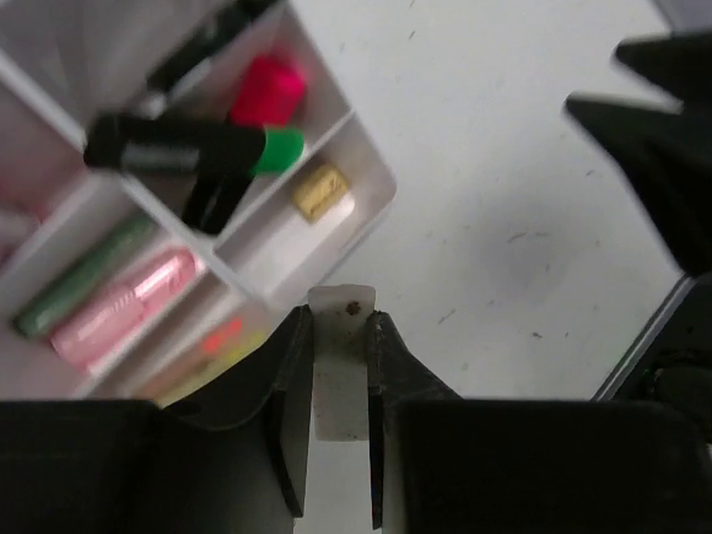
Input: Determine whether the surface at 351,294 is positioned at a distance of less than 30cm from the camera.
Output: Yes
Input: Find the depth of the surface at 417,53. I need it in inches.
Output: Roughly 13.0in from the viewpoint.
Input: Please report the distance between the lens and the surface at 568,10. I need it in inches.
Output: About 14.4in.
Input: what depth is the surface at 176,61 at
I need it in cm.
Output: It's about 15.7cm away.
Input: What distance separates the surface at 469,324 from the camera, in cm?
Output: 34.7cm.
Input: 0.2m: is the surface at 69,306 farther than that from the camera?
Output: Yes
